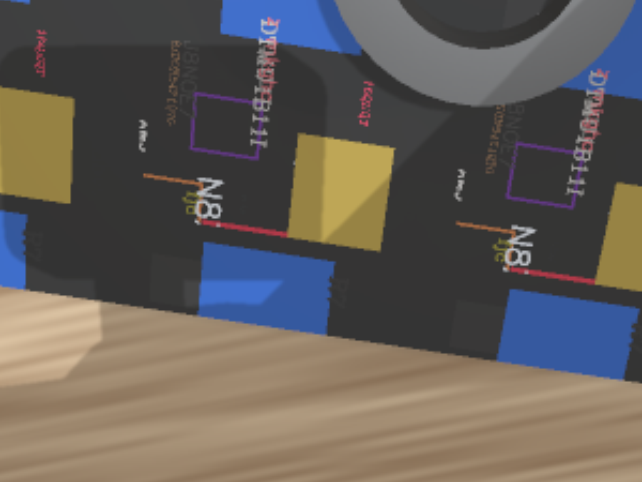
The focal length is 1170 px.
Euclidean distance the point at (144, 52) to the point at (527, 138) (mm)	70
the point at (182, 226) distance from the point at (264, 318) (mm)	23
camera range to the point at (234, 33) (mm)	211
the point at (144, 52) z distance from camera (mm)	214
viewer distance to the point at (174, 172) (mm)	220
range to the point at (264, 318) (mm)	227
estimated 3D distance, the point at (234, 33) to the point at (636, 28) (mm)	70
